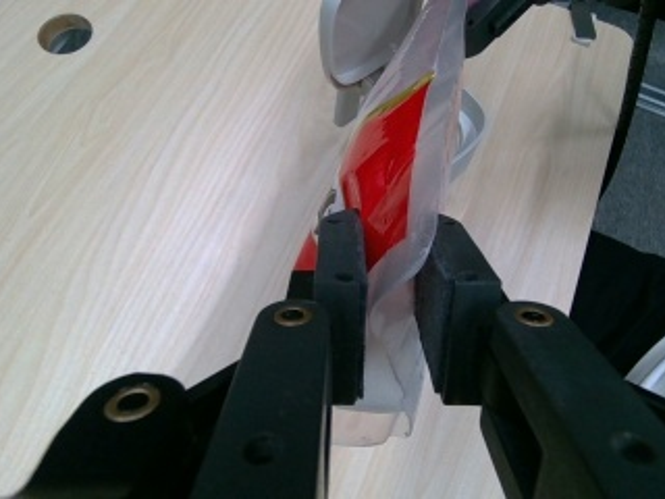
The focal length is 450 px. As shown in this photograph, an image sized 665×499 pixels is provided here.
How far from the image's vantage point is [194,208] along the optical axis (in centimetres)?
37.4

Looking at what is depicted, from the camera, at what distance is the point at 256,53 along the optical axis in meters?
0.43

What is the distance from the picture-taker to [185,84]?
41.7 centimetres

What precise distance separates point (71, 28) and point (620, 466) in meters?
0.55

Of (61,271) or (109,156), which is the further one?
(109,156)

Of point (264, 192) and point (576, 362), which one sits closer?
point (576, 362)

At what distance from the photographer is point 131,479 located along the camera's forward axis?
5.0 centimetres

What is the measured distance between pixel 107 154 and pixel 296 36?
0.679 ft

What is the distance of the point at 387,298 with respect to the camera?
10.2cm

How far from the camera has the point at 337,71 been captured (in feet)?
0.91

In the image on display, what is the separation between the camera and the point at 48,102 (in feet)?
1.34

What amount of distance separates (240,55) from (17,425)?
349mm

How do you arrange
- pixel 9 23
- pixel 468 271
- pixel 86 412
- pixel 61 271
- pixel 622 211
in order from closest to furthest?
pixel 86 412
pixel 468 271
pixel 61 271
pixel 9 23
pixel 622 211

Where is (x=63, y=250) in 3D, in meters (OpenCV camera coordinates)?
(-0.210, 0.001, 0.361)

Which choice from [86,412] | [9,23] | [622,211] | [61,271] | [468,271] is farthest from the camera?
[622,211]

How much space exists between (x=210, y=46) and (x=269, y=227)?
196 mm

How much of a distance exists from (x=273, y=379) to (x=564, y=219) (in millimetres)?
378

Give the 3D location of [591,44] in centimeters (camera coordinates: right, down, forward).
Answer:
(26.3, -20.8, 44.1)

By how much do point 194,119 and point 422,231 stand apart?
0.35 meters

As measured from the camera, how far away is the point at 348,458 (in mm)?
311

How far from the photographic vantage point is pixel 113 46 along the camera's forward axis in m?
0.43

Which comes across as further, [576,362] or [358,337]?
[358,337]

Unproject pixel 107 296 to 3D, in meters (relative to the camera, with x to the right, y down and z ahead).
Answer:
(-0.170, 0.035, 0.348)
